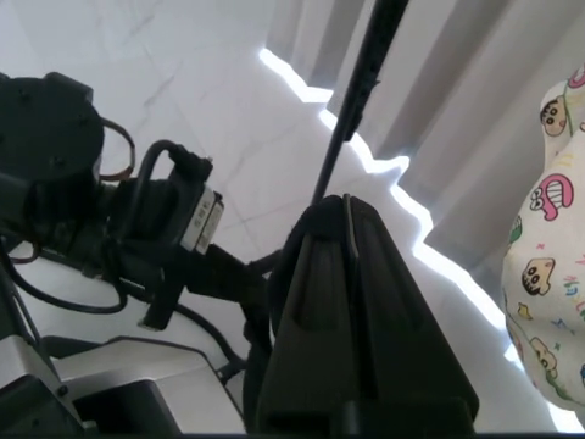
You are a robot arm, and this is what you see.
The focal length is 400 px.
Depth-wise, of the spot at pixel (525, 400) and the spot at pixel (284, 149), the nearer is the spot at pixel (525, 400).
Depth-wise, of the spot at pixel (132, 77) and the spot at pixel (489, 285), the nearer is the spot at pixel (489, 285).
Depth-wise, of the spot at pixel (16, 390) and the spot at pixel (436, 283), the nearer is the spot at pixel (16, 390).
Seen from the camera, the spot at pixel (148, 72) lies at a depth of 138.0 cm.
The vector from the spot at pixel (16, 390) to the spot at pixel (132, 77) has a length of 115.9 cm.
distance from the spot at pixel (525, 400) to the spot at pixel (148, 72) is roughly 150.6 cm
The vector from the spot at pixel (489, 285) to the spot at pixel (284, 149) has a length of 73.0 cm.
